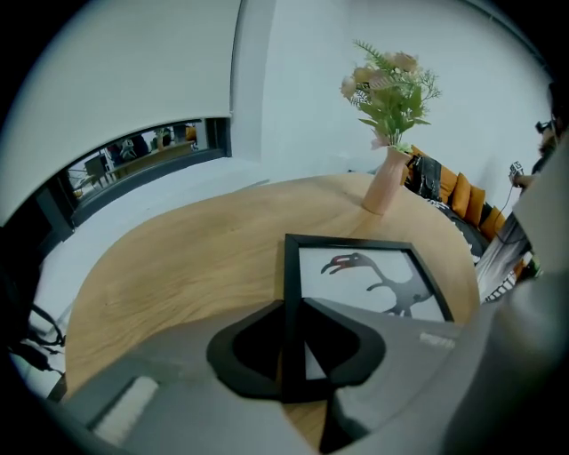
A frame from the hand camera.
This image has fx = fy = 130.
Input: how far behind the spot at (395, 163), depth-wise, is the spot at (246, 155)? Write numbers in words.
Output: Forty-eight centimetres
Input: Find the depth of the spot at (164, 216). Write numbers in words.
Output: Eighteen centimetres
Input: what is distance between the spot at (262, 144) and the spot at (392, 177)
Write numbers in words.
Output: Fifty-nine centimetres
Input: Find the distance between the spot at (395, 163) and the spot at (246, 155). Write numbers in words.
Output: Sixty-nine centimetres
